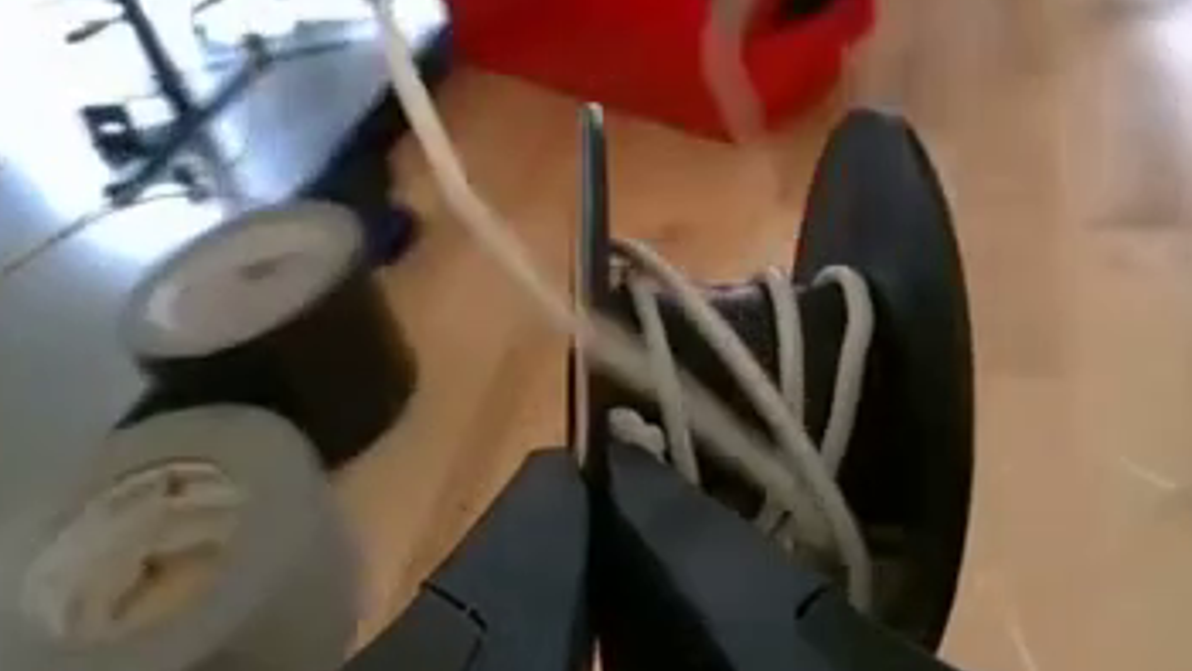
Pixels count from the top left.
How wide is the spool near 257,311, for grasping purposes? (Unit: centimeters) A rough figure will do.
Roughly 10 centimeters

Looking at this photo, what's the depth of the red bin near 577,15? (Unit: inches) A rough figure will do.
Roughly 23 inches

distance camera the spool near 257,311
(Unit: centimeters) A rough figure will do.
Roughly 44 centimeters

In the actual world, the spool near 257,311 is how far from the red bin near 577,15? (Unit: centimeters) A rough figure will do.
Roughly 27 centimeters

